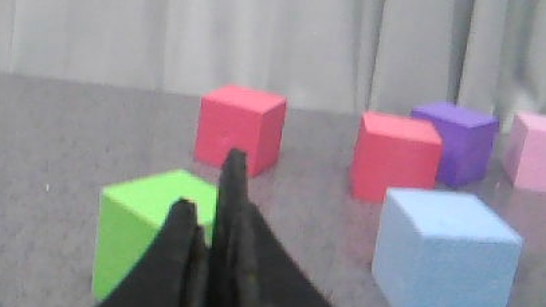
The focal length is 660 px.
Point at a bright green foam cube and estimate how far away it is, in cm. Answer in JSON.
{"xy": [134, 208], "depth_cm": 34.0}
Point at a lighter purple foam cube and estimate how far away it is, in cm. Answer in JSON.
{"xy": [468, 132], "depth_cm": 60.0}
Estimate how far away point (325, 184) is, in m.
0.583
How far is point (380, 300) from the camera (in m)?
0.407
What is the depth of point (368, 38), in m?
0.809
